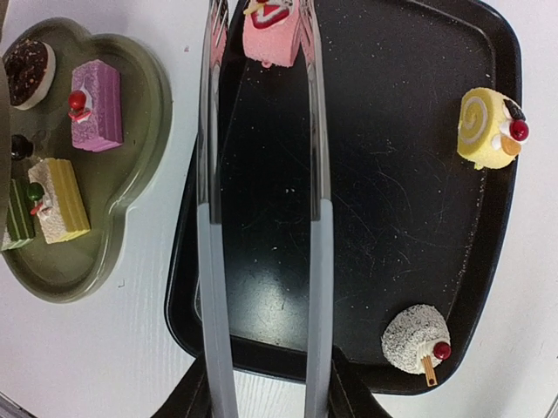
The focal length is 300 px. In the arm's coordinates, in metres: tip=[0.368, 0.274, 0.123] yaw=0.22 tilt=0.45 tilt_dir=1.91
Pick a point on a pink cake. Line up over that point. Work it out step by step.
Pink cake: pixel (271, 35)
Going straight down, the gripper lands at: (280, 277)
Offset right in the picture ≈ -0.001 m
Offset up in the picture ≈ 0.156 m
Picture right, in the arm's axes = (cos(yaw), sin(yaw)) = (cos(0.22), sin(0.22)) = (0.976, 0.218)
Picture up, in the arm's axes = (-sin(yaw), cos(yaw)) = (-0.218, 0.976)
Move = offset right × picture right + offset up × picture up = -0.001 × (0.976, 0.218) + 0.156 × (-0.218, 0.976) = (-0.035, 0.152) m
Goal = tip + move = (0.368, 0.274) + (-0.035, 0.152) = (0.333, 0.426) m
Length of the move = √((-0.035)² + 0.152²) = 0.156 m
Lined up before the move (within 0.02 m)? 0.156 ≥ 0.02, so no
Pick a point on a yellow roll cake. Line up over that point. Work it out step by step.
Yellow roll cake: pixel (490, 128)
Going straight down, the gripper lands at: (280, 277)
Offset right in the picture ≈ 0.146 m
Offset up in the picture ≈ 0.103 m
Picture right, in the arm's axes = (cos(yaw), sin(yaw)) = (cos(0.22), sin(0.22)) = (0.976, 0.218)
Picture up, in the arm's axes = (-sin(yaw), cos(yaw)) = (-0.218, 0.976)
Move = offset right × picture right + offset up × picture up = 0.146 × (0.976, 0.218) + 0.103 × (-0.218, 0.976) = (0.120, 0.132) m
Goal = tip + move = (0.368, 0.274) + (0.120, 0.132) = (0.488, 0.406) m
Length of the move = √(0.120² + 0.132²) = 0.178 m
Lined up before the move (within 0.02 m)? 0.178 ≥ 0.02, so no
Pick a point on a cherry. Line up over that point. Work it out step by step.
Cherry: pixel (442, 351)
Going straight down, the gripper lands at: (280, 277)
Offset right in the picture ≈ 0.118 m
Offset up in the picture ≈ -0.054 m
Picture right, in the arm's axes = (cos(yaw), sin(yaw)) = (cos(0.22), sin(0.22)) = (0.976, 0.218)
Picture up, in the arm's axes = (-sin(yaw), cos(yaw)) = (-0.218, 0.976)
Move = offset right × picture right + offset up × picture up = 0.118 × (0.976, 0.218) + (-0.054) × (-0.218, 0.976) = (0.127, -0.027) m
Goal = tip + move = (0.368, 0.274) + (0.127, -0.027) = (0.495, 0.247) m
Length of the move = √(0.127² + (-0.027)²) = 0.130 m
Lined up before the move (within 0.02 m)? 0.130 ≥ 0.02, so no
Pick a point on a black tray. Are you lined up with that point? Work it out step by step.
Black tray: pixel (393, 173)
Going straight down, the gripper lands at: (280, 277)
Offset right in the picture ≈ 0.085 m
Offset up in the picture ≈ 0.075 m
Picture right, in the arm's axes = (cos(yaw), sin(yaw)) = (cos(0.22), sin(0.22)) = (0.976, 0.218)
Picture up, in the arm's axes = (-sin(yaw), cos(yaw)) = (-0.218, 0.976)
Move = offset right × picture right + offset up × picture up = 0.085 × (0.976, 0.218) + 0.075 × (-0.218, 0.976) = (0.067, 0.092) m
Goal = tip + move = (0.368, 0.274) + (0.067, 0.092) = (0.435, 0.366) m
Length of the move = √(0.067² + 0.092²) = 0.114 m
Lined up (within 0.02 m)? 0.114 ≥ 0.02, so no
